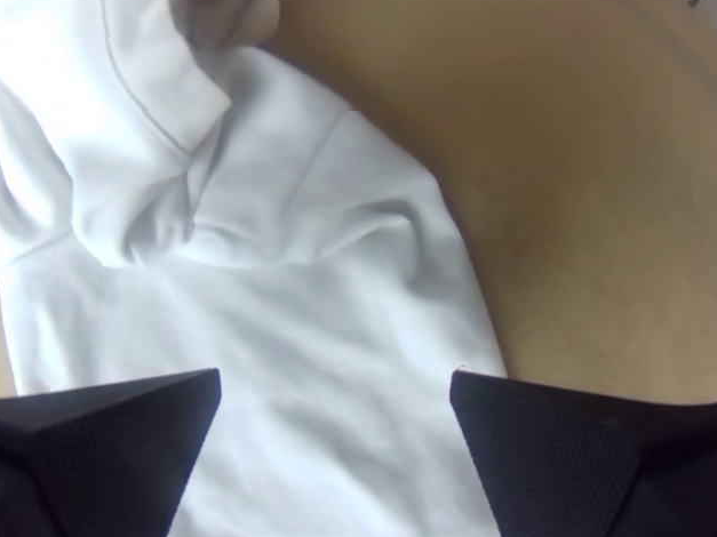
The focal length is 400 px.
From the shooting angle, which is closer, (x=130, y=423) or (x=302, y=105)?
(x=130, y=423)

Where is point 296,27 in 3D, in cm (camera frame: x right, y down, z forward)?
(-3.6, -15.1, 21.2)

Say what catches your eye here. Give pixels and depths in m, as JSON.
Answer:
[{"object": "shirt", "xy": [303, 342], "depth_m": 0.147}]

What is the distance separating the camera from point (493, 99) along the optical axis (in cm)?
19.6

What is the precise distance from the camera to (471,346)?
14.9 centimetres

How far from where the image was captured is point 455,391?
0.107 m

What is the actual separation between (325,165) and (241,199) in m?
0.032

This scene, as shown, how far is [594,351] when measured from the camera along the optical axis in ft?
0.494

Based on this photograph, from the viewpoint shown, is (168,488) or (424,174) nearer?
(168,488)

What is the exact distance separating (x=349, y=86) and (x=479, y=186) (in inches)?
3.39

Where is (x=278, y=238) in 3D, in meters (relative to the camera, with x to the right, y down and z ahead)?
(-0.030, -0.011, 0.145)

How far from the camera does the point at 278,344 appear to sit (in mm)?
146

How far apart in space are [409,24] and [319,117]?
5.26 inches

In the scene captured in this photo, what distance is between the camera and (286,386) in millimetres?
141

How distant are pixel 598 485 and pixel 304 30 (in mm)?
254

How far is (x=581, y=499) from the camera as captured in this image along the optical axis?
52mm

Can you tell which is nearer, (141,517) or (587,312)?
(141,517)

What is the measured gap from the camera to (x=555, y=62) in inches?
8.43
